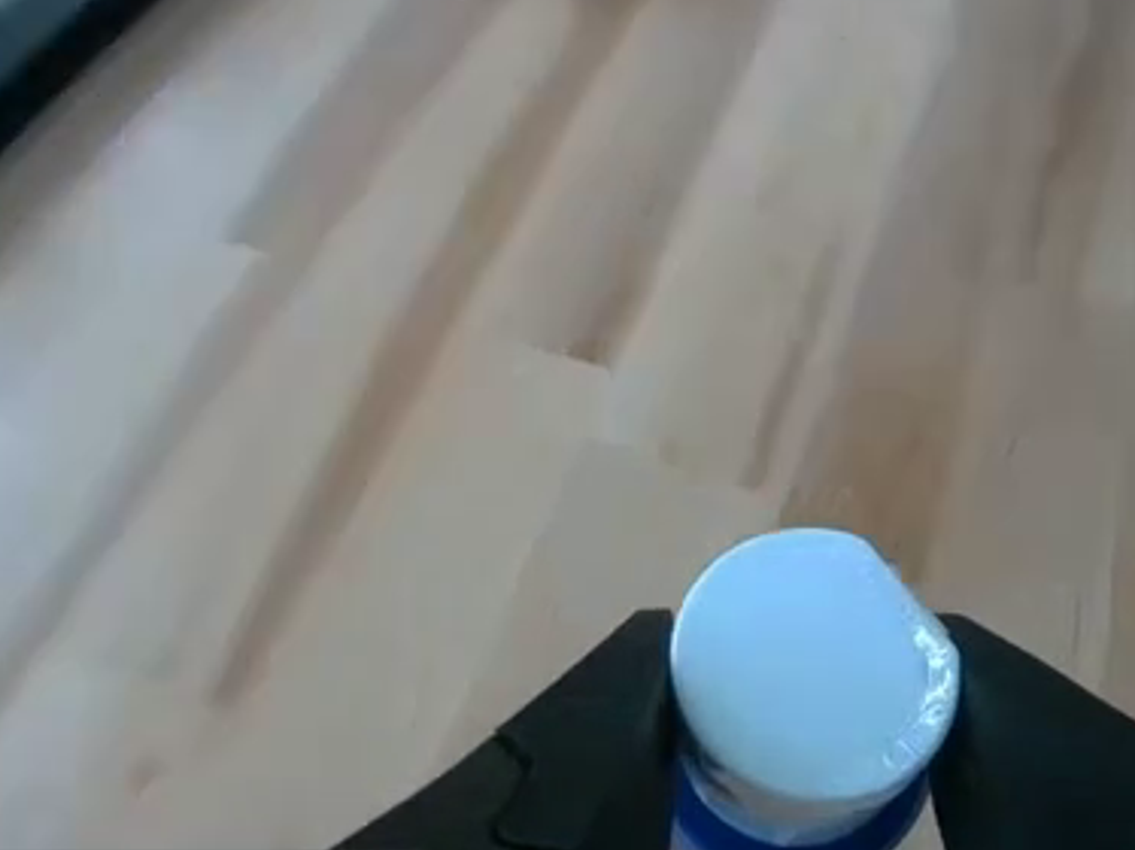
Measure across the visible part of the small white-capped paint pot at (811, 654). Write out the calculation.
Physical span ≈ 2.2 cm
Opposite edges: (689, 733), (941, 736)
Span in pixels = √((941 − 689)² + (736 − 733)²) = 252 px
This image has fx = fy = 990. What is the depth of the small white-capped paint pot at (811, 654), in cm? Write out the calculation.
Distance from the camera = focal length × physical span / span in pixels = 990 × 2.2 / 252 = 8.6 cm
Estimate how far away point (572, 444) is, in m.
0.244
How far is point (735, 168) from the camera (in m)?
0.300
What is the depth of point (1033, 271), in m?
0.290
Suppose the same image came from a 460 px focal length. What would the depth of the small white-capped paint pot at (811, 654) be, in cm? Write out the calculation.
Distance from the camera = focal length × physical span / span in pixels = 460 × 2.2 / 252 = 4.0 cm
